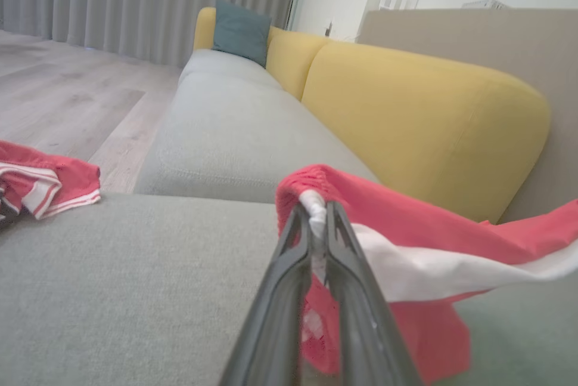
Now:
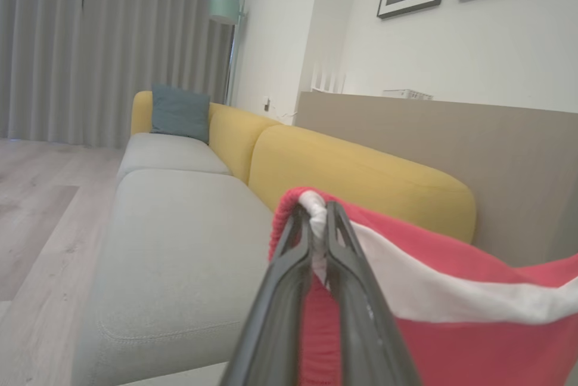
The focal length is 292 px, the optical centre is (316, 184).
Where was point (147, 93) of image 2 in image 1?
[211, 10]
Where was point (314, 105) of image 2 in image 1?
[380, 25]
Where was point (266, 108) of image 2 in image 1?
[327, 32]
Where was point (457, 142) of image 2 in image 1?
[541, 54]
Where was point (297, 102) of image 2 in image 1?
[362, 23]
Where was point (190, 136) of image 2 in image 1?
[248, 57]
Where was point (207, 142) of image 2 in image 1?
[264, 66]
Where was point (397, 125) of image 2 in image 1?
[472, 40]
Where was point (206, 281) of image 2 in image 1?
[256, 147]
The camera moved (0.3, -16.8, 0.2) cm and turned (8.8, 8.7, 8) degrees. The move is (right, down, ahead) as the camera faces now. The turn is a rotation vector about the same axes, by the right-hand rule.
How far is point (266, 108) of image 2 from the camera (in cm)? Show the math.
Match in image 1: (327, 32)
Lens distortion: small
With the camera's turn undone = (327, 32) rotated by (-8.8, -8.7, -8) degrees = (266, 87)
Parallax in y = 87 - 108 = -21 px
Pixels from centre = 87 - 184 = -97 px
Depth = (focal length · move down - pixels from centre · move ahead) / parallax = (292 · (-16.8) - (-97) · 0.2) / (-21) = (-4905.6 - (-19.4)) / (-21) = -4886.2 / (-21) = 232.7 cm
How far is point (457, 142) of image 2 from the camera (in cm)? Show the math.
Match in image 1: (541, 54)
Lens distortion: too large to triangulate
Depth ≈ 89.9 cm
